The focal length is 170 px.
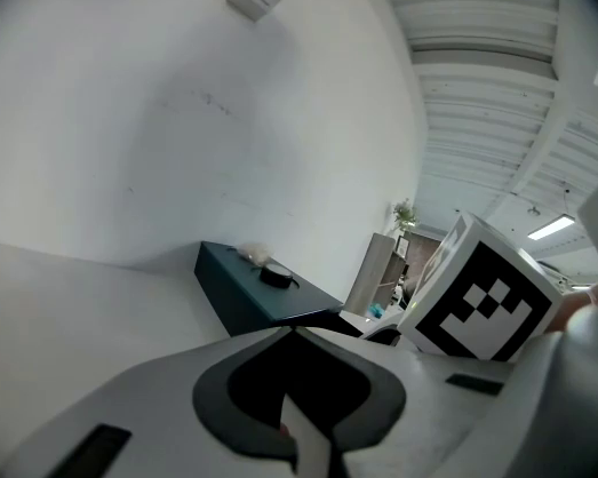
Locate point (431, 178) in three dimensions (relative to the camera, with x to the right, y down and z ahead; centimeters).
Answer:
(215.1, -98.1, 235.9)

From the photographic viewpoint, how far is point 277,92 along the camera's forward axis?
303mm

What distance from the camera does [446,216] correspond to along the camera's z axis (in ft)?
10.499

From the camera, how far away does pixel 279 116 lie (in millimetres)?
328

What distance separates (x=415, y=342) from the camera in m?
0.071

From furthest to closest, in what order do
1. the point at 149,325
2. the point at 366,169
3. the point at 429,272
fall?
the point at 366,169 → the point at 149,325 → the point at 429,272

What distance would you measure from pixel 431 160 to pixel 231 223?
2.816m

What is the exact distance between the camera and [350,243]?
29.29 inches

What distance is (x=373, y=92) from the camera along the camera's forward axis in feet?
1.808

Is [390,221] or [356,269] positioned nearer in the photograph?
[356,269]

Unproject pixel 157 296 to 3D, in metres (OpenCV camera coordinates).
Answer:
(-0.196, 0.079, 0.190)

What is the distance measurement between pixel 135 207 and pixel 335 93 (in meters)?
0.563

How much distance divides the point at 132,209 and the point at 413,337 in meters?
0.347

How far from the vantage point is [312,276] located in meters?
0.606

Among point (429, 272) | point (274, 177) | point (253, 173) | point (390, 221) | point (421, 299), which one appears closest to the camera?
point (421, 299)

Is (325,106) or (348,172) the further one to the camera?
(348,172)

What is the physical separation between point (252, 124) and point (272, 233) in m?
0.246

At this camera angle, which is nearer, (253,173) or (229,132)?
(229,132)

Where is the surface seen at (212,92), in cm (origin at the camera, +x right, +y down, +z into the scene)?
(-14.4, -25.0, 22.2)

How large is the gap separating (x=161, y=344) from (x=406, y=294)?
23.4 centimetres

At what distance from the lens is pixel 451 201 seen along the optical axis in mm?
2619

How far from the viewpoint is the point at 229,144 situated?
0.912 ft

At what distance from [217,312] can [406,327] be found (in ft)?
0.719
